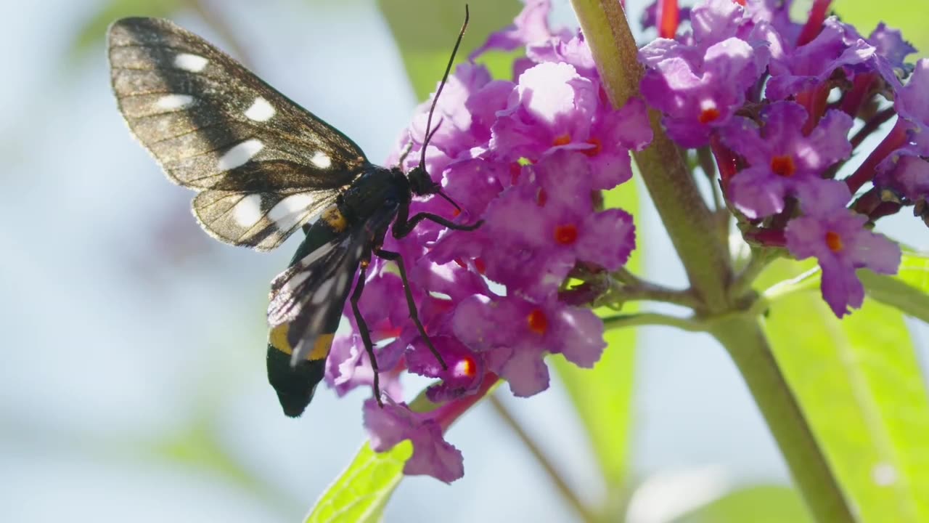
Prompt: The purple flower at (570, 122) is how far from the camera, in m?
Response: 0.089

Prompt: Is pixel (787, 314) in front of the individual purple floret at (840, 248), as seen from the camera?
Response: no

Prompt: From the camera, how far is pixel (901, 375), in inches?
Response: 4.5

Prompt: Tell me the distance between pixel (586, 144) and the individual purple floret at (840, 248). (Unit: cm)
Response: 1.5

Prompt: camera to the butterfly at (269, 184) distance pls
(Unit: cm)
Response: 10.1

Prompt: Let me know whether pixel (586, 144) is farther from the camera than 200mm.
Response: no

